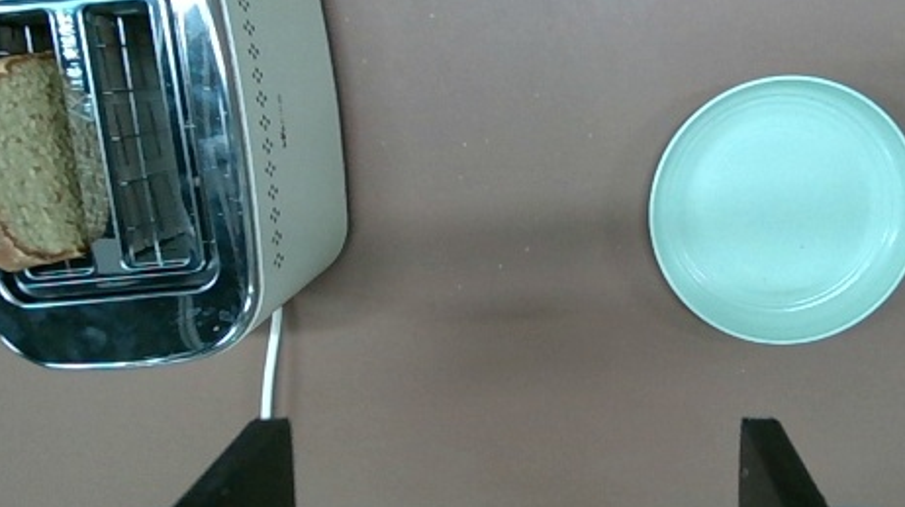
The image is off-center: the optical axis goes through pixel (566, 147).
Give the position of the bread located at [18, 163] in the camera frame (x right, y down, z forward), in centimetres. Answer: (-26.7, 0.8, 36.7)
Estimate the toaster's position minus the fingertip point, component-wise along the camera axes x right, y down, z forward, in centimetres. Answer: (-18.5, -12.6, 21.6)
